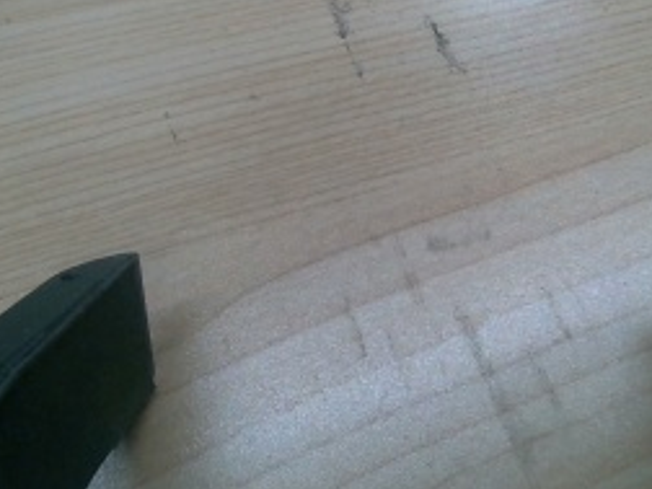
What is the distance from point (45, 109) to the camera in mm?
127

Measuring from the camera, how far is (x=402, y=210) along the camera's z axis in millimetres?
110

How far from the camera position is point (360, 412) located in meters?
0.094

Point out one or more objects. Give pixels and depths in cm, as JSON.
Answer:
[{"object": "bare table", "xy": [355, 125], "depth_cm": 12.0}]

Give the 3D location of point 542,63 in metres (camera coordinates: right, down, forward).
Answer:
(0.049, -0.041, 0.124)

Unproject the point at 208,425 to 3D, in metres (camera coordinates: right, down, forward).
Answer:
(-0.019, 0.030, 0.095)

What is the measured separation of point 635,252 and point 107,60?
0.121m

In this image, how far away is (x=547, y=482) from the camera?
8.8cm

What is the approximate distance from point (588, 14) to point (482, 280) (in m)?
0.076

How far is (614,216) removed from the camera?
0.107m

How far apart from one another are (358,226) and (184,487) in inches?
2.15

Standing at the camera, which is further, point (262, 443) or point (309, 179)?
point (309, 179)

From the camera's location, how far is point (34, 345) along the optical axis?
0.064m

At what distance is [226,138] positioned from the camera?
121 mm

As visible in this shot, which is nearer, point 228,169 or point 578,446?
point 578,446

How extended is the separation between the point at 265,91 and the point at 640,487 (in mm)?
104

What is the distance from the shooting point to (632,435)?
0.089 metres

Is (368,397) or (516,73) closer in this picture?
(368,397)
